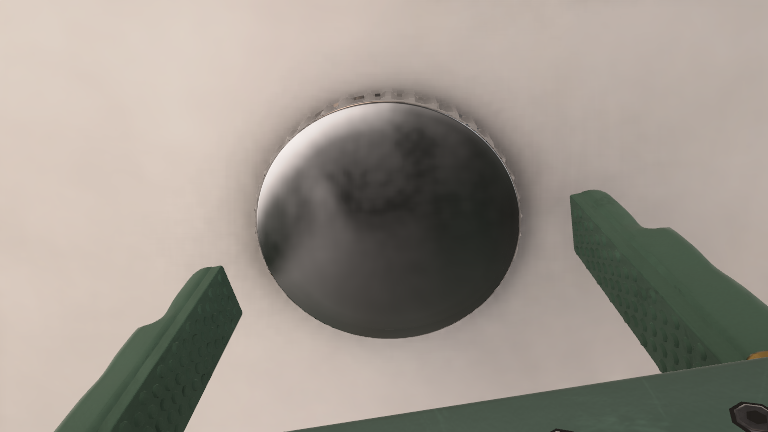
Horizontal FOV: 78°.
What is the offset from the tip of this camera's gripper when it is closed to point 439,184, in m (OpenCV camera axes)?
(0.015, -0.024, 0.004)

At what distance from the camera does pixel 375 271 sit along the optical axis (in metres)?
0.17

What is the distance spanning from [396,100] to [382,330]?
8.7 cm

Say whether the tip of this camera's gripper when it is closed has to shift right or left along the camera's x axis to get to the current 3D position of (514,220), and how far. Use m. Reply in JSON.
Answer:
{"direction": "right", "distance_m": 0.041}

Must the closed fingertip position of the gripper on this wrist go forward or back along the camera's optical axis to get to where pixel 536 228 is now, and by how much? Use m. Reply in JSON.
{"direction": "forward", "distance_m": 0.023}

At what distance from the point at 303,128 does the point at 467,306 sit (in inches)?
3.44

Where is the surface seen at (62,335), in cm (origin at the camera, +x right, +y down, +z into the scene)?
(-13.7, 5.1, 20.1)

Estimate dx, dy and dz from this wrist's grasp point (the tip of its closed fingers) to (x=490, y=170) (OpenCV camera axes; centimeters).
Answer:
(3.1, -2.8, 0.1)

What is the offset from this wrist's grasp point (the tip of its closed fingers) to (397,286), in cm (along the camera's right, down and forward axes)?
(0.1, 1.2, 2.1)

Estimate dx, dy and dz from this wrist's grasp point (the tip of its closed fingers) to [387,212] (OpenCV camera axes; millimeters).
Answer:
(-2, -15, 8)

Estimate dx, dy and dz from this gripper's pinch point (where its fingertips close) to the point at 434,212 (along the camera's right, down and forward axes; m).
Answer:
(0.014, -0.015, 0.008)

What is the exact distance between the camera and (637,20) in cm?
14.5

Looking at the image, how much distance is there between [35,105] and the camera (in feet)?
0.53

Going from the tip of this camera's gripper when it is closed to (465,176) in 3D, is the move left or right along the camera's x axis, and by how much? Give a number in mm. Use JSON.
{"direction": "right", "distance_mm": 23}

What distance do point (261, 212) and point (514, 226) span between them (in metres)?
0.09

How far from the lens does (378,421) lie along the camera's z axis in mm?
63

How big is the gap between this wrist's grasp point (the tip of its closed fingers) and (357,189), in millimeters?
26

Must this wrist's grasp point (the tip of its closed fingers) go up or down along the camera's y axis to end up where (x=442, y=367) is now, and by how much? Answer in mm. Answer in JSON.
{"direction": "down", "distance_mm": 52}

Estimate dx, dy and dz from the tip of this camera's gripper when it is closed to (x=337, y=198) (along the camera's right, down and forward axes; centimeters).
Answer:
(-1.9, -1.9, 0.7)

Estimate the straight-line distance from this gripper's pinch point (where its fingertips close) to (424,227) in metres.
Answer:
0.02
